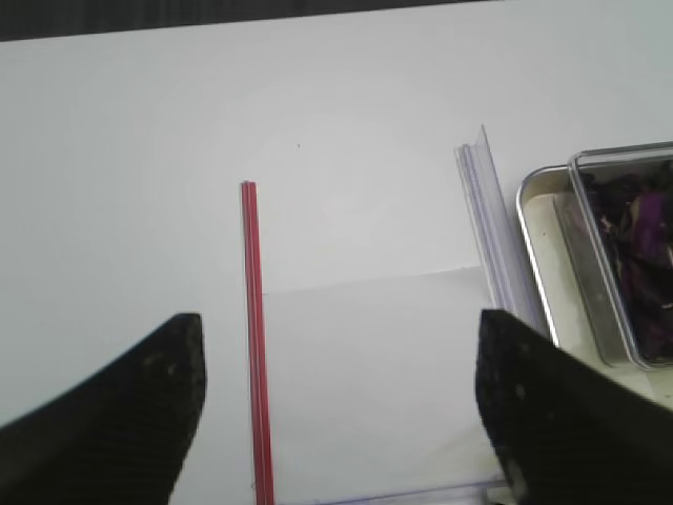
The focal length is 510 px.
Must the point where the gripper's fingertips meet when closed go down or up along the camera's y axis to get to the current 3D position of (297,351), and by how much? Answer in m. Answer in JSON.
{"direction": "down", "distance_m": 0.052}

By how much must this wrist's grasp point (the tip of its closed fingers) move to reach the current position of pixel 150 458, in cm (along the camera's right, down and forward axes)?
(-3.4, 1.2, -3.0)

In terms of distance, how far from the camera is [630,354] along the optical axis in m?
0.29

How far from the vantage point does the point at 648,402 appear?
7.8cm

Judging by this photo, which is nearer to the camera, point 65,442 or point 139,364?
point 65,442

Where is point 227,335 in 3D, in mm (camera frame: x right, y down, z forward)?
(-72, 70, 338)

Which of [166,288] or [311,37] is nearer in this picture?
[166,288]

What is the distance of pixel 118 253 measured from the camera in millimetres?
360

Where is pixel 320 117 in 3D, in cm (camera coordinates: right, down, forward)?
(-1.4, -8.6, 39.9)

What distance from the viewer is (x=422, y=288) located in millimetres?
347

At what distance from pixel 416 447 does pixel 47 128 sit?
1.153 feet

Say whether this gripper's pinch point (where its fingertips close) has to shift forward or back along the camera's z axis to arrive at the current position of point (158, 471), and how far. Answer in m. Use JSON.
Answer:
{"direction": "back", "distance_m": 0.027}

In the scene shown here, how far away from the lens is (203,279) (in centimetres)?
35.2

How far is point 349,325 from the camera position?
1.112ft

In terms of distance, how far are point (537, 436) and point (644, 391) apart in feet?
0.94

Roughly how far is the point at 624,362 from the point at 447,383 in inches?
4.09

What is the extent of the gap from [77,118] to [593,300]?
0.39 m

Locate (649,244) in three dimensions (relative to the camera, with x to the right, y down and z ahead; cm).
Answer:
(20.4, 1.1, 34.0)

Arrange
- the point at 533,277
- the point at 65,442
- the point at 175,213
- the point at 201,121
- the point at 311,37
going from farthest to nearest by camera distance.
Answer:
the point at 311,37 → the point at 201,121 → the point at 175,213 → the point at 533,277 → the point at 65,442

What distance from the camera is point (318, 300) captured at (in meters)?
0.34

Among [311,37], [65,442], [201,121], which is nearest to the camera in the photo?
[65,442]

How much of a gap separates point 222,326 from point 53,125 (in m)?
0.21

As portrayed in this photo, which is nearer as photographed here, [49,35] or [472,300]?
[472,300]

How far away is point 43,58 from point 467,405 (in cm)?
41.7

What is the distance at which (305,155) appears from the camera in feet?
1.27

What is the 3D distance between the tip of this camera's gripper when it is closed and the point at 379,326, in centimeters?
22.2

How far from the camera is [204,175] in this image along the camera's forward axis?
1.251ft
